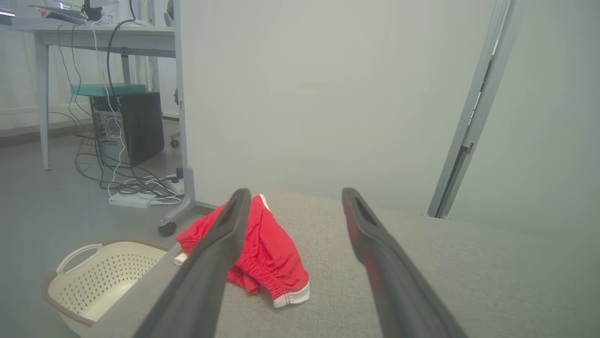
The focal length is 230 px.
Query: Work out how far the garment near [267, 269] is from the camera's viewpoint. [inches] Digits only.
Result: 11.0
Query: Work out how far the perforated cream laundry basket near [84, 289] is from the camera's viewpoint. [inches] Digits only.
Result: 22.7
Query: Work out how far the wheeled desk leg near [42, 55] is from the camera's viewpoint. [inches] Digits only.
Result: 43.6
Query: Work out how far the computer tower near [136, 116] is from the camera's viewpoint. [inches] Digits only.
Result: 60.0
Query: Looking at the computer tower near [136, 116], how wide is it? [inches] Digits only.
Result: 18.9
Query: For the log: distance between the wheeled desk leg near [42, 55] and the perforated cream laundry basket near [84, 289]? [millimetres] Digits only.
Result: 1282
